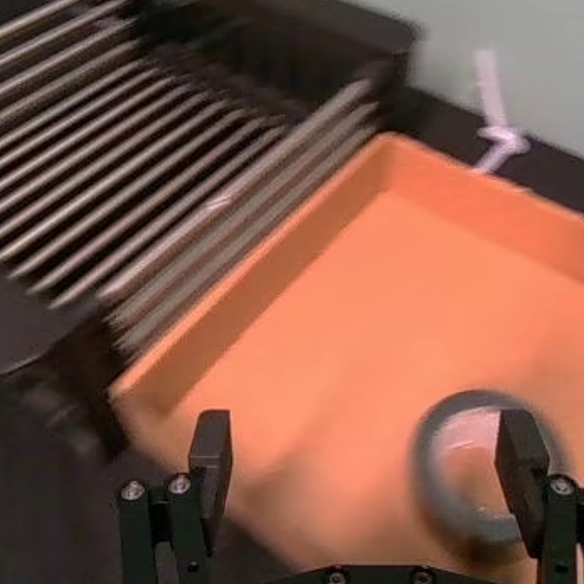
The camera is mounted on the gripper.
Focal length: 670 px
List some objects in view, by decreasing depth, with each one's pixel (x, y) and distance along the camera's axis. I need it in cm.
- white zip tie: [507, 142], 41.2 cm
- gray tape roll: [463, 418], 26.0 cm

